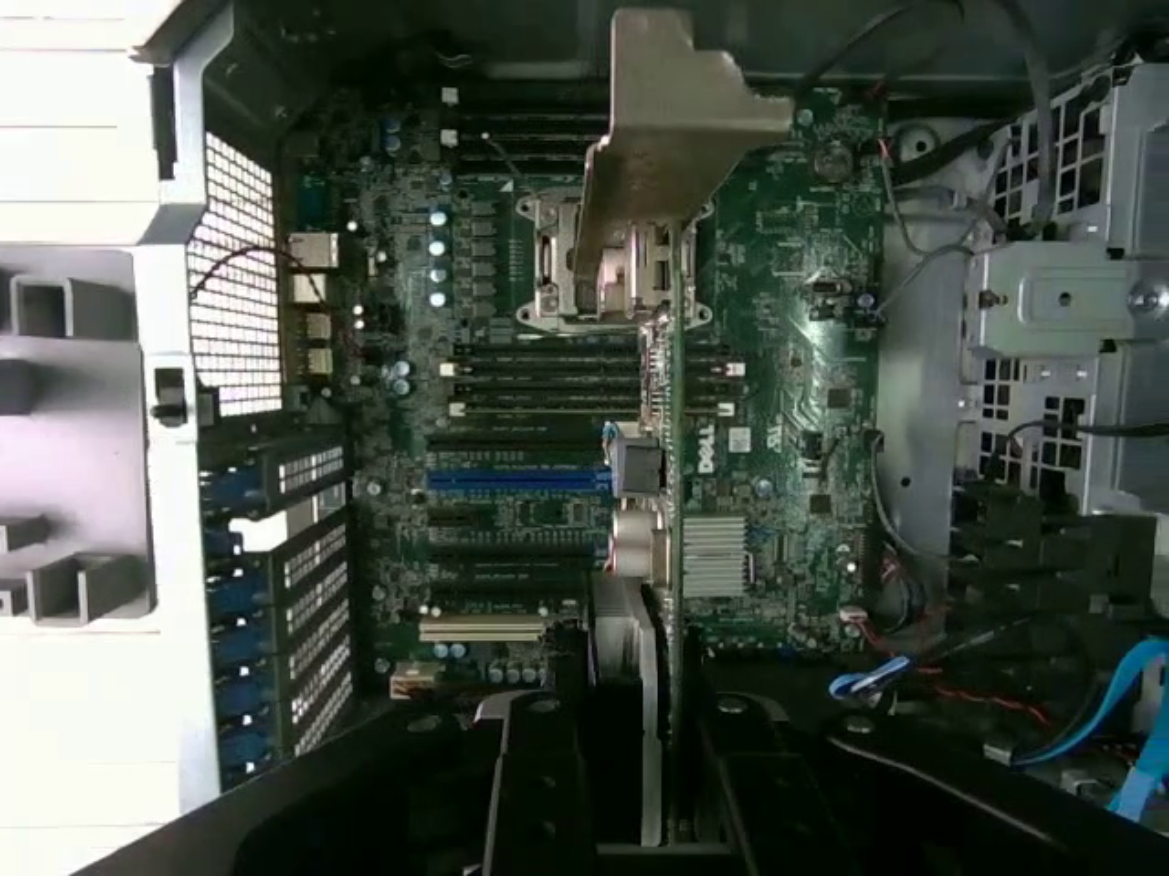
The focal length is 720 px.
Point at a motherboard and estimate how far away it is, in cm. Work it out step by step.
Location: (484, 415)
Opposite edges: (313, 394), (874, 394)
Size in the image = 874 − 313 = 561 px
True size ≈ 29.9 cm
Distance from the camera = focal length × true size ÷ size in the image = 720 × 29.9 ÷ 561 = 38.4 cm
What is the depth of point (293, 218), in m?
0.357
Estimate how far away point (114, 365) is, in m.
0.396
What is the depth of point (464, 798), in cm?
9.8
